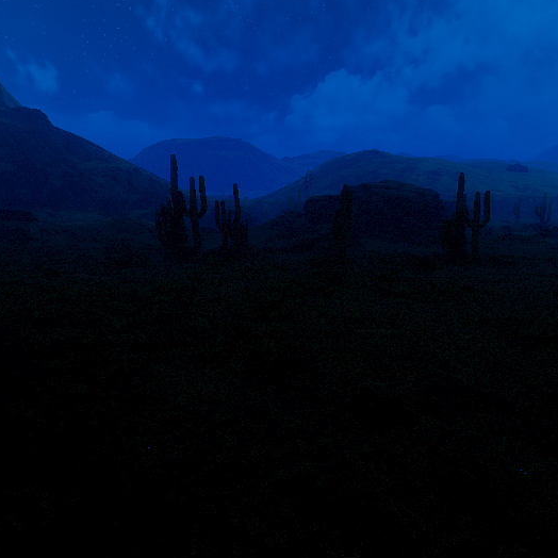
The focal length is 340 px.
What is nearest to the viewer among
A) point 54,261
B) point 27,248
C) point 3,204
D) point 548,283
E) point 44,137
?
point 548,283

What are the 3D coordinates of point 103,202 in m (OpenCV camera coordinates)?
(-22.13, -9.67, 43.16)

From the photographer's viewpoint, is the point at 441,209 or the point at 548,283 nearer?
the point at 548,283

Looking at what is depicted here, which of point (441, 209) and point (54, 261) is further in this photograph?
point (441, 209)

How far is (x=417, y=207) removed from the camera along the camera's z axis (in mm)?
25652

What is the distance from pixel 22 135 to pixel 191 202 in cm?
4178

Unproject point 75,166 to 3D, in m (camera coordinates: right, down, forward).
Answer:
(-27.08, -14.97, 45.23)

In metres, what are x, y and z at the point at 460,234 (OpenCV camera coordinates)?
(8.14, -1.99, 15.05)

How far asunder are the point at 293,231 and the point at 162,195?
31.3 metres

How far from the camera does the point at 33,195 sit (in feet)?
127

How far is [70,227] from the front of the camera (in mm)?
28002

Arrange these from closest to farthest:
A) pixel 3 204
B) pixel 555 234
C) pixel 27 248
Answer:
pixel 27 248, pixel 555 234, pixel 3 204

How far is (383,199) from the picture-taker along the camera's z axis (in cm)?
2780

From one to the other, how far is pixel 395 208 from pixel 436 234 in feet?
13.5

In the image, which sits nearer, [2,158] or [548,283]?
[548,283]

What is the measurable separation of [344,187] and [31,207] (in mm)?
37247

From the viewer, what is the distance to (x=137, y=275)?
13629 millimetres

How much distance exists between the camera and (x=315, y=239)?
21.9 m

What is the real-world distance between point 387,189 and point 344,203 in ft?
56.7

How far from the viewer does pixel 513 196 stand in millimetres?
64446

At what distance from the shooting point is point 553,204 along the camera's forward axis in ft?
202

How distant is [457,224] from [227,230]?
11.1m

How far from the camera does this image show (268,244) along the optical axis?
24.8 meters
